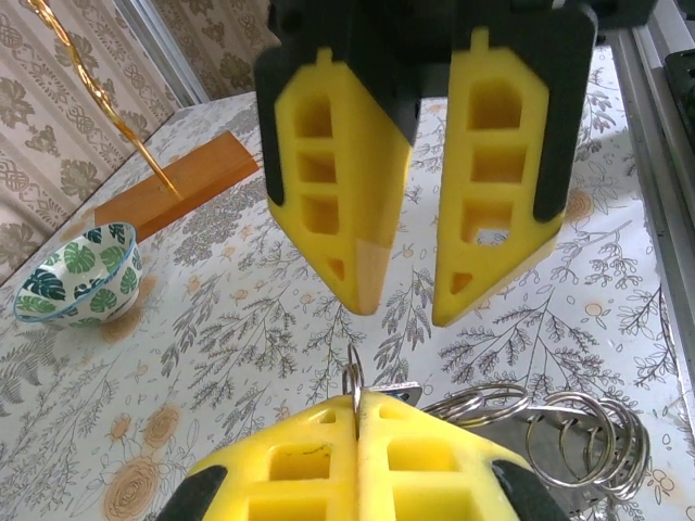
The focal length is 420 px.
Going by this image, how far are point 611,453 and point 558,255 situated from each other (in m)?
0.13

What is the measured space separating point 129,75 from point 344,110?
0.79m

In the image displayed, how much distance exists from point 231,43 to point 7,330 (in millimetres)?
562

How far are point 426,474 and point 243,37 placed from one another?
0.80m

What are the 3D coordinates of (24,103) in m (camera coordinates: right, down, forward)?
(-0.456, -0.220, 0.584)

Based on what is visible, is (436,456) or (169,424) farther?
(169,424)

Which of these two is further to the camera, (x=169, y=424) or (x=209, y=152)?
(x=209, y=152)

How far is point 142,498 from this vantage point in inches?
10.48

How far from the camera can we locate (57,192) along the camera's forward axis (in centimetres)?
62.1

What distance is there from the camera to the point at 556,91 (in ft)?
0.26

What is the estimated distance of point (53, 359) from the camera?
0.40m

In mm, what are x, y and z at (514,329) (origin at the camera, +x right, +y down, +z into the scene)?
(100, 42, 260)

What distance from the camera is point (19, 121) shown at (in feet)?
1.89

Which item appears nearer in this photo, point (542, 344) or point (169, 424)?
point (542, 344)

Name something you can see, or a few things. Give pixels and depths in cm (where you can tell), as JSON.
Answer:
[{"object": "thin silvery keyring", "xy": [354, 380]}, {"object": "green leaf-patterned bowl", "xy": [76, 271], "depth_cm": 43.4}]

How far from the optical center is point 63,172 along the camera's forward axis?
0.63m

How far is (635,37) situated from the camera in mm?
438

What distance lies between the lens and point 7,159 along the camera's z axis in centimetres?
56.4
